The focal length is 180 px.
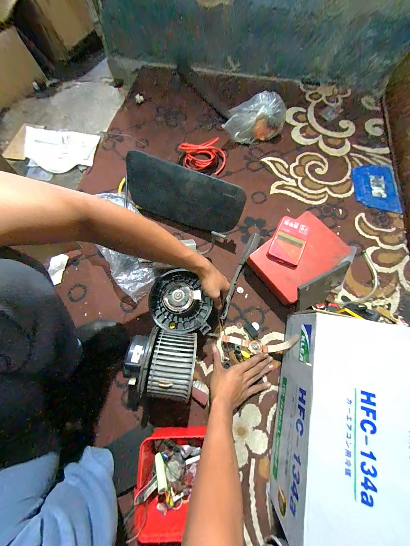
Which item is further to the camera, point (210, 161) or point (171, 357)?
point (210, 161)

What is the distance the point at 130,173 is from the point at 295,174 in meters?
0.580

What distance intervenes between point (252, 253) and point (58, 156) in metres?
0.821

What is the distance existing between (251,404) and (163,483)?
246mm

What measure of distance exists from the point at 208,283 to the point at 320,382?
289 millimetres

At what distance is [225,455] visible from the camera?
0.311 metres

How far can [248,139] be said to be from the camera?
0.718 meters

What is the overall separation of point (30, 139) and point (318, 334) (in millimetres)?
1106

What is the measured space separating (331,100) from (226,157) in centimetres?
59.6

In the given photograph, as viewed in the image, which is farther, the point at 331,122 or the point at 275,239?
the point at 331,122

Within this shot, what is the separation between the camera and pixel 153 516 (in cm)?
38.2

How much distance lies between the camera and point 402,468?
27.7 cm

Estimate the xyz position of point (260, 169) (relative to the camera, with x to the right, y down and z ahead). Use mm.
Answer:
(215, -399, 709)

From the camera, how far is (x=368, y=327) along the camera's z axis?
34.1cm

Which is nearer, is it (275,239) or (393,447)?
(393,447)

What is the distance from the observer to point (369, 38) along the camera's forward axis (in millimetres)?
705

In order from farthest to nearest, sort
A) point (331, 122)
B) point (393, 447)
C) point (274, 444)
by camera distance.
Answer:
point (331, 122), point (274, 444), point (393, 447)

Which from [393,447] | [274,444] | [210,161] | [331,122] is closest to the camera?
[393,447]

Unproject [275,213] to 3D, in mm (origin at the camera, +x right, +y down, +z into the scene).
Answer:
(246, -210, 644)

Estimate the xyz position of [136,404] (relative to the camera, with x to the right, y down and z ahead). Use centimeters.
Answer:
(-17.5, 34.0, 47.5)

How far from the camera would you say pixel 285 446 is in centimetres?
38.8

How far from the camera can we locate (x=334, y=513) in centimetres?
28.8

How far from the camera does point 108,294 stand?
567 millimetres
